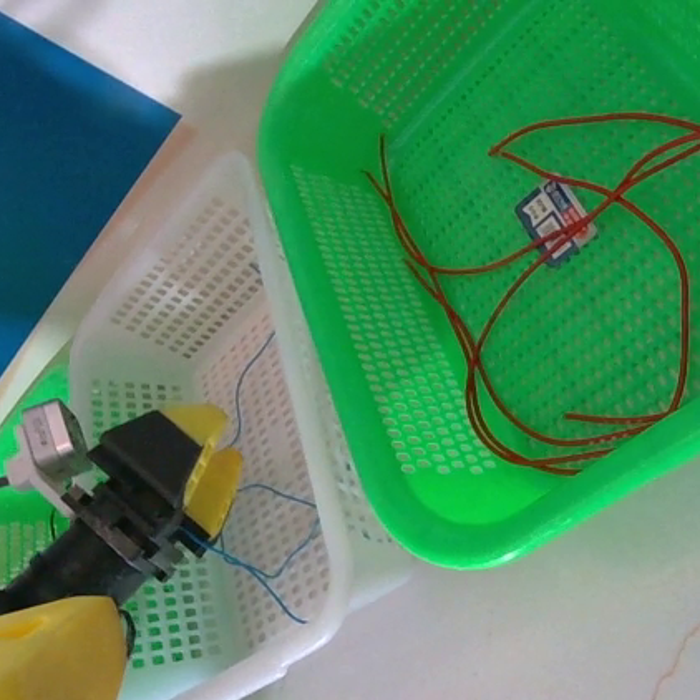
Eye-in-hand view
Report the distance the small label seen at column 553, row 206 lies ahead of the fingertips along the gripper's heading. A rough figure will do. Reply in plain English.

Only counting the approach direction, the small label seen at column 553, row 206 is forward of the fingertip plane by 33 centimeters.

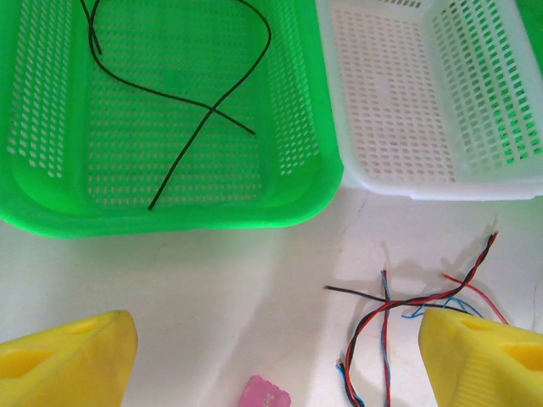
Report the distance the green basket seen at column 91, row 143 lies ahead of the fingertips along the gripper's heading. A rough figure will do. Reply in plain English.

Only counting the approach direction, the green basket seen at column 91, row 143 is forward of the fingertip plane by 24 centimeters.

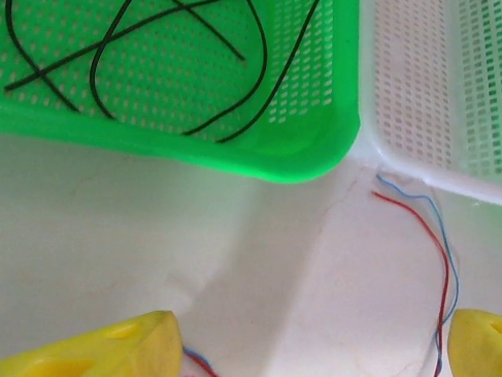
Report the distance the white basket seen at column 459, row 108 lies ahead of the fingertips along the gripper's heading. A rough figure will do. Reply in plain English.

Only counting the approach direction, the white basket seen at column 459, row 108 is forward of the fingertip plane by 41 centimeters.

